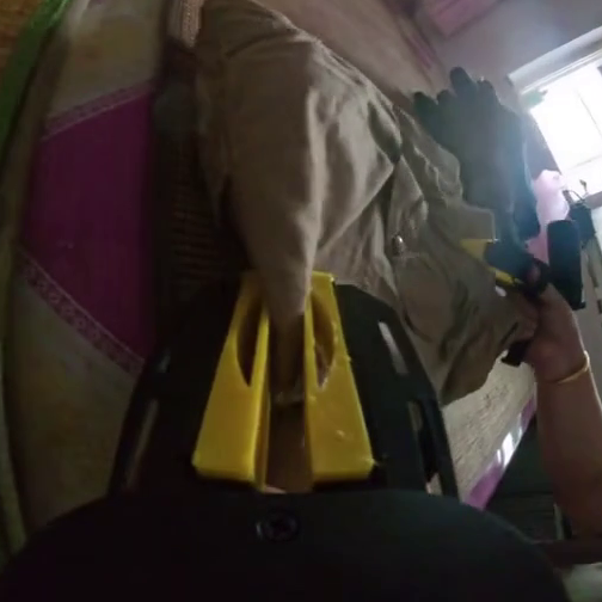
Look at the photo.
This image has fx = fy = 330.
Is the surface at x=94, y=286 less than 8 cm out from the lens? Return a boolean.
false
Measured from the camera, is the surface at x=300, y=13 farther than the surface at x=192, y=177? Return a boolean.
true
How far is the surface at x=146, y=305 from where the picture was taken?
18.5 cm
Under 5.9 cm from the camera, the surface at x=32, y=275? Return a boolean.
false
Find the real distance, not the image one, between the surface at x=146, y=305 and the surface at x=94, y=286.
3.2 cm
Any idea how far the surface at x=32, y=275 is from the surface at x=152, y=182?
9.7 cm
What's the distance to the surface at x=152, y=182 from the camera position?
19.9 cm
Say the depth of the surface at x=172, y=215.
20.5 cm
